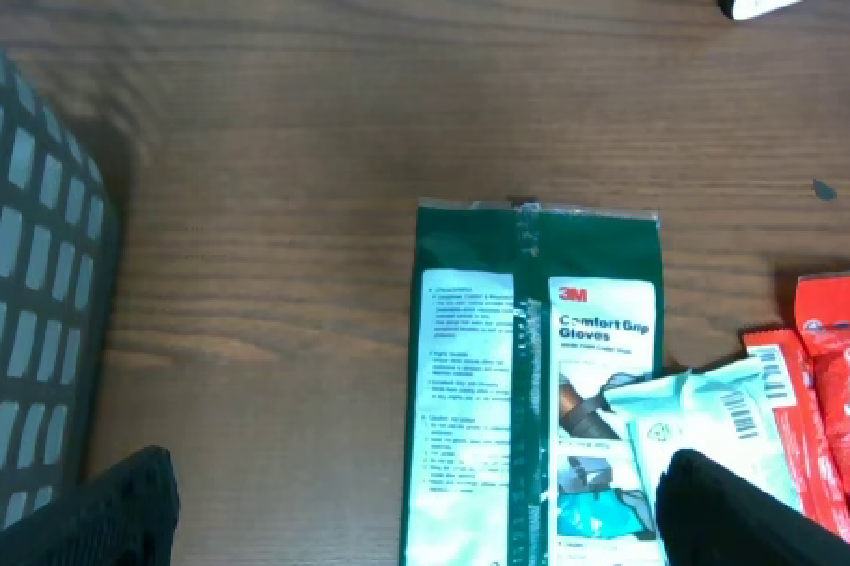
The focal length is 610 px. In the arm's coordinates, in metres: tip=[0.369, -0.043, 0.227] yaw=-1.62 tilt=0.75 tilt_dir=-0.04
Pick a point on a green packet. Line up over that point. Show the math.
Green packet: at (539, 304)
Going straight down, the gripper lands at: (410, 459)
Error right in the image: about 0.069 m
Error up in the image: about 0.081 m
Image right, in the arm's axes = (cos(yaw), sin(yaw)) = (cos(-1.62), sin(-1.62)) = (-0.049, -0.999)
Image up, in the arm's axes = (-sin(yaw), cos(yaw)) = (0.999, -0.049)
Move = error right * image right + error up * image up = 0.069 * (-0.049, -0.999) + 0.081 * (0.999, -0.049) = (0.078, -0.073) m
Goal = tip + move = (0.369, -0.043) + (0.078, -0.073) = (0.447, -0.116) m
Length of the move = sqrt(0.078^2 + (-0.073)^2) = 0.107 m
Lined up before moving (within 0.02 m)? 0.107 >= 0.02, so no
